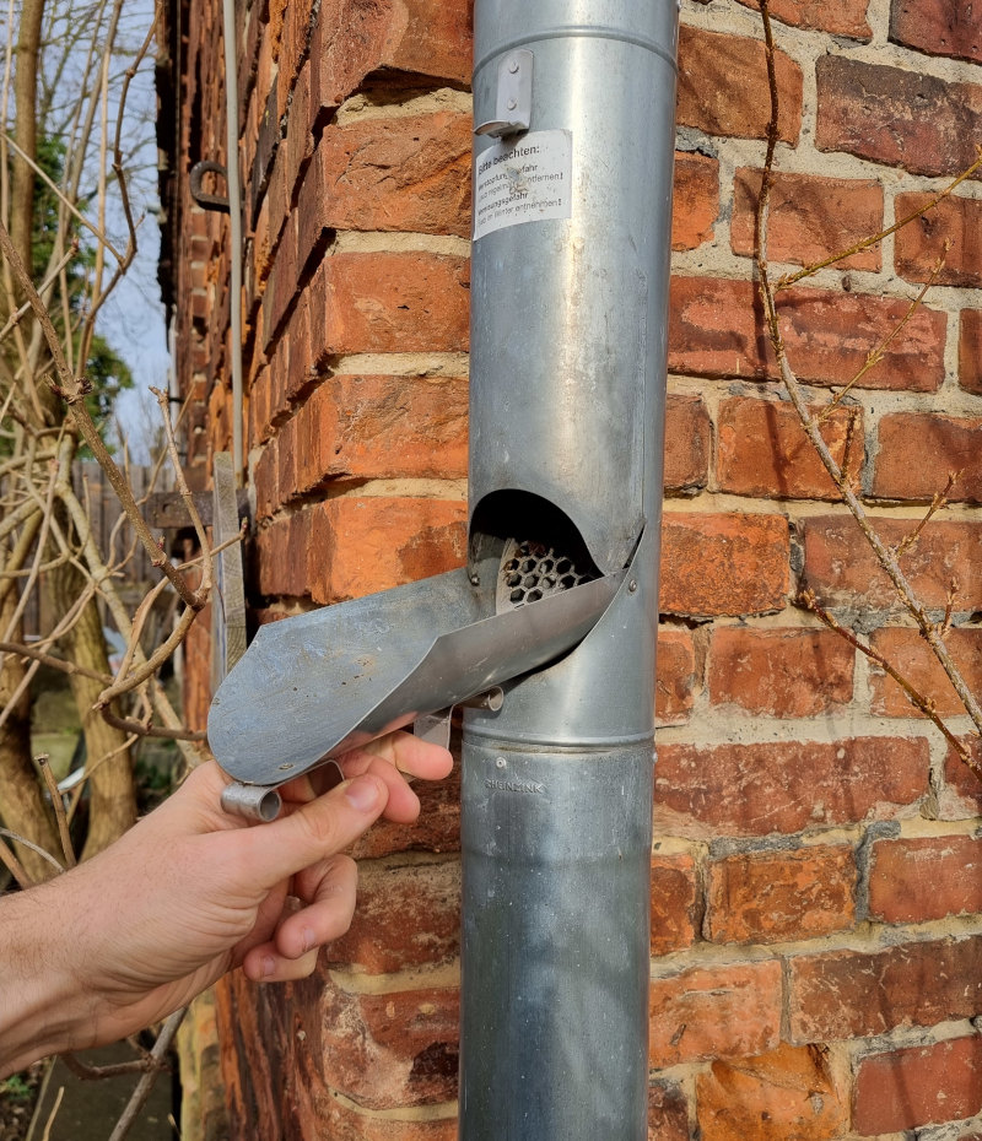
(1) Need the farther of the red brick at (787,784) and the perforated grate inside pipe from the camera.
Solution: It would be the red brick.
